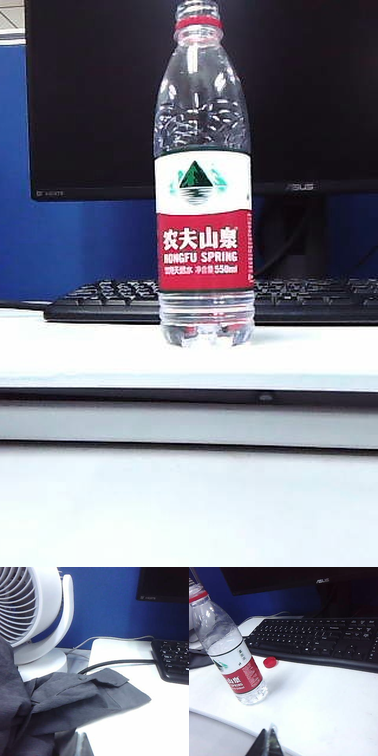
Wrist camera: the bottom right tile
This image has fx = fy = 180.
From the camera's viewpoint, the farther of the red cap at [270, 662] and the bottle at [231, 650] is the red cap.
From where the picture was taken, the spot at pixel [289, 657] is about 0.434 m away.
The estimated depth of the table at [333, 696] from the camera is 0.319 m.
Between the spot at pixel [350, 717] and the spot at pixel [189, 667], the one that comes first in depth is the spot at pixel [350, 717].
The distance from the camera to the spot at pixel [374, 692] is 0.301 m.
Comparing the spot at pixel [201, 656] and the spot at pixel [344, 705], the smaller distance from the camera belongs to the spot at pixel [344, 705].
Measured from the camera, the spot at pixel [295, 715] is 0.311 m away.
